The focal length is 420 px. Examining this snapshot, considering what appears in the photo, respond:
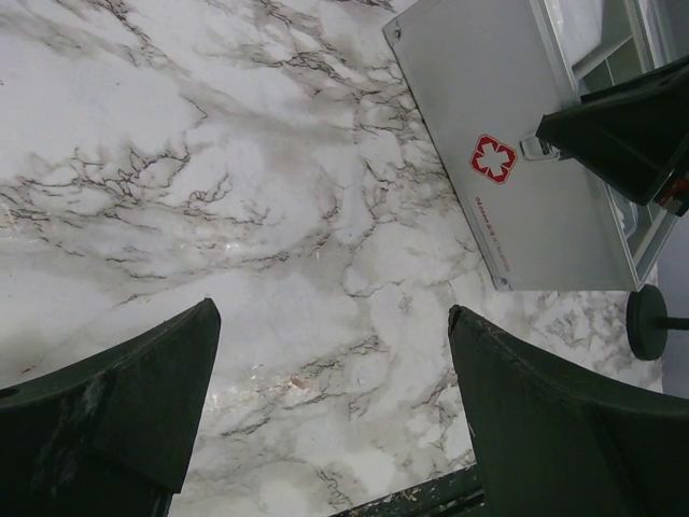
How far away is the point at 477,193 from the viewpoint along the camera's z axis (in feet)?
1.166

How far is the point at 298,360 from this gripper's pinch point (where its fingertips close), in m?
0.132

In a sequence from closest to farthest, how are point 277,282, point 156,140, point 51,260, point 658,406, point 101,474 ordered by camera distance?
point 658,406, point 101,474, point 51,260, point 156,140, point 277,282

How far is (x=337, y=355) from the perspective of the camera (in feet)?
0.949

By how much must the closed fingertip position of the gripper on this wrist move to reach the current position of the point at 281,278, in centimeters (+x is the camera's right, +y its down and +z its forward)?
(-3.5, -0.9, 11.8)

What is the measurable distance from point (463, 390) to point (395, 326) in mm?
189

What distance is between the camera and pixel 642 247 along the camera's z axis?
346mm

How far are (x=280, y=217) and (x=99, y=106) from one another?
112 millimetres

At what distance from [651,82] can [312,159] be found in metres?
0.203

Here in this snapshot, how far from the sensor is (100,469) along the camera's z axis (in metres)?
0.081

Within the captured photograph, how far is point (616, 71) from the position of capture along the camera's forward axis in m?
0.378

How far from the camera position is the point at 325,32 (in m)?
0.296

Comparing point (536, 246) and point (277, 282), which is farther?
point (536, 246)

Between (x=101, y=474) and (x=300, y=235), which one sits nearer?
(x=101, y=474)

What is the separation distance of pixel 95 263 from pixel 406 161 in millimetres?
231

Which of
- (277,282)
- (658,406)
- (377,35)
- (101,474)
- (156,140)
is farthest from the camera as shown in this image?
(377,35)

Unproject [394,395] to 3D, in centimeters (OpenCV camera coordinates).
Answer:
(3.6, 10.0, 31.8)

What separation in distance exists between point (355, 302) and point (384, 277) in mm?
33

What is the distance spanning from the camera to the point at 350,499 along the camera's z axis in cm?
29.0

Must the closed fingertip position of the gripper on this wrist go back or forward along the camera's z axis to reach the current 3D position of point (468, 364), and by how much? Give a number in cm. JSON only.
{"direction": "back", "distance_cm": 2.4}

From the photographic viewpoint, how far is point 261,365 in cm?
25.6

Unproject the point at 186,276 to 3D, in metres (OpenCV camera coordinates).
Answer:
(-0.089, 0.007, 0.232)

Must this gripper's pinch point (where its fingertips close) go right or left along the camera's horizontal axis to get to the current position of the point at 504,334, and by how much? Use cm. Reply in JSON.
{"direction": "right", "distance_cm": 4.8}

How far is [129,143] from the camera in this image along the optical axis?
0.218 m

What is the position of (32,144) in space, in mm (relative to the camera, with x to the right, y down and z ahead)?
(-146, -55, 194)

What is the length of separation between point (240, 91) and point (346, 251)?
12.3 cm

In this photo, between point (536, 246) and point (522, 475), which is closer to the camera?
point (522, 475)
